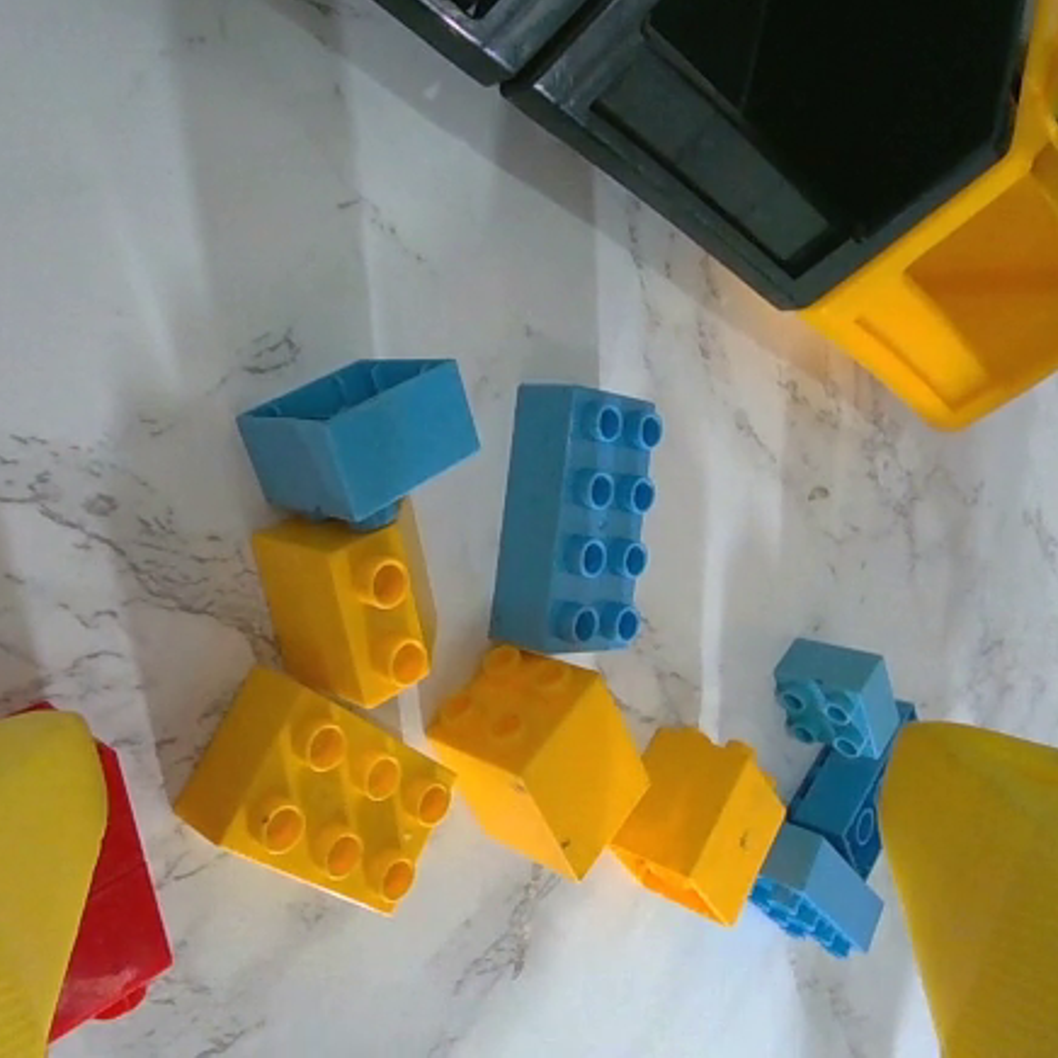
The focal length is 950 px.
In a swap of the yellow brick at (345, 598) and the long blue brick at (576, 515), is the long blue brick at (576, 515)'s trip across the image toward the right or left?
left
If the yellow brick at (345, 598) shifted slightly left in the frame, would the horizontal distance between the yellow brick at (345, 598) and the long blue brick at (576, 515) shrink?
no
